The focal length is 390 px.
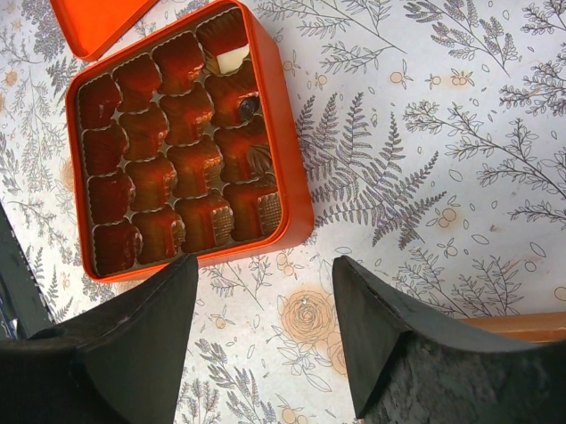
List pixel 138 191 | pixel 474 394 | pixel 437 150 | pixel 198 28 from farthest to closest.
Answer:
1. pixel 138 191
2. pixel 198 28
3. pixel 437 150
4. pixel 474 394

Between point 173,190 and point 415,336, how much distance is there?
0.823 ft

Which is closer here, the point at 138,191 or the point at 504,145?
the point at 504,145

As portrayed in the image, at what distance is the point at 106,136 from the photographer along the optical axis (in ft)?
1.09

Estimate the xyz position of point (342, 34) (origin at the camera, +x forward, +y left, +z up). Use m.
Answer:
(0.305, -0.046, 0.139)

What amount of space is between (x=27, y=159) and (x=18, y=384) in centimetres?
47.7

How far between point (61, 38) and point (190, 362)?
0.39m

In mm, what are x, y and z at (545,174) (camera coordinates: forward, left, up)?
(247, -164, 24)

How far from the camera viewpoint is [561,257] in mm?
240

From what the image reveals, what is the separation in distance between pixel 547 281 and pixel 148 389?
247mm

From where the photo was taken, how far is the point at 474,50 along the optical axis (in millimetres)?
269

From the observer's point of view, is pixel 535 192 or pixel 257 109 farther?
pixel 257 109

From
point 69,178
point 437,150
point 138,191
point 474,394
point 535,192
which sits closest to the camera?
point 474,394

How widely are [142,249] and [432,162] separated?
229 millimetres

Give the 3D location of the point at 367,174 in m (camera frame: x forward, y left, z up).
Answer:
(0.288, -0.062, 0.028)

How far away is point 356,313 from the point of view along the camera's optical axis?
0.365ft

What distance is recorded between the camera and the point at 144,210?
12.20 inches

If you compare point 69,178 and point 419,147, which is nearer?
point 419,147

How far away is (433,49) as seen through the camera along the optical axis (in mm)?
279

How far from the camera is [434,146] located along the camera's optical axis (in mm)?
273

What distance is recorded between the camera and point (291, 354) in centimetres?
29.7

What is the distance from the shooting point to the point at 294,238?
0.902 feet

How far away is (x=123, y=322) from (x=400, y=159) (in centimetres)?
24.0
